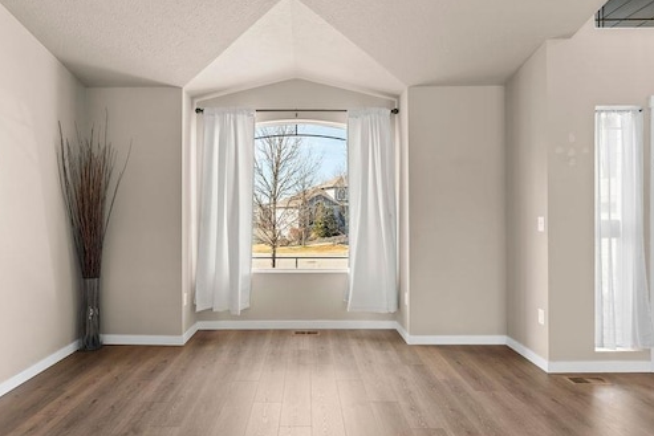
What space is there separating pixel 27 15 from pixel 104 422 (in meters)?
2.87

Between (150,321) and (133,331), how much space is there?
19 cm

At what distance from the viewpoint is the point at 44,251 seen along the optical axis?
3.96m

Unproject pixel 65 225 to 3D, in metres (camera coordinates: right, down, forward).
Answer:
(-2.29, 0.07, 4.32)

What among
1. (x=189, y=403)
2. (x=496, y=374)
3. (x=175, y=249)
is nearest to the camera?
(x=189, y=403)

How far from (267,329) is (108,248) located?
5.95 feet

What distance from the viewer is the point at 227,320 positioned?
533 cm

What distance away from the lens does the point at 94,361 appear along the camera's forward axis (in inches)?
164

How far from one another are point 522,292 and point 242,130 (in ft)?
10.3

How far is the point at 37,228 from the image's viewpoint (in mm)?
3866

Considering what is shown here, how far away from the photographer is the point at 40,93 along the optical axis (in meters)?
3.93

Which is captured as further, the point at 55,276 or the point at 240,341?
the point at 240,341

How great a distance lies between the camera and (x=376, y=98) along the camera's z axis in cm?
550

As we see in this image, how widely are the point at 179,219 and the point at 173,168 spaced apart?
0.49 m

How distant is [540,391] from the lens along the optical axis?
11.7ft

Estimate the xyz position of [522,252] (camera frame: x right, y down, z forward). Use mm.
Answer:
(1708, 302, 4544)

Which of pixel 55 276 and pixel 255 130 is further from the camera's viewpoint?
pixel 255 130

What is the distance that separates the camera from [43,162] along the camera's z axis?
3.97 m

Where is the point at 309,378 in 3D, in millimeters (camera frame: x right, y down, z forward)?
(-133, 1199, 3788)

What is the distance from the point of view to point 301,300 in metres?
5.41

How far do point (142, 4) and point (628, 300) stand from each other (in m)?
4.24

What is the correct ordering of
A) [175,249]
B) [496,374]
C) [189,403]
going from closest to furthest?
[189,403] → [496,374] → [175,249]

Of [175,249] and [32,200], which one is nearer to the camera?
[32,200]
